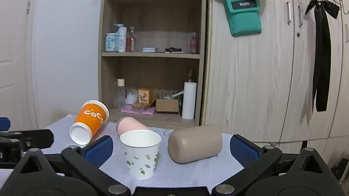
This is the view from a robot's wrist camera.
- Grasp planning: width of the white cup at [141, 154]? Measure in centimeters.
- That'd be about 5.8 centimeters.
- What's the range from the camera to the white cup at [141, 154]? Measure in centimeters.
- It's 28.8 centimeters away.
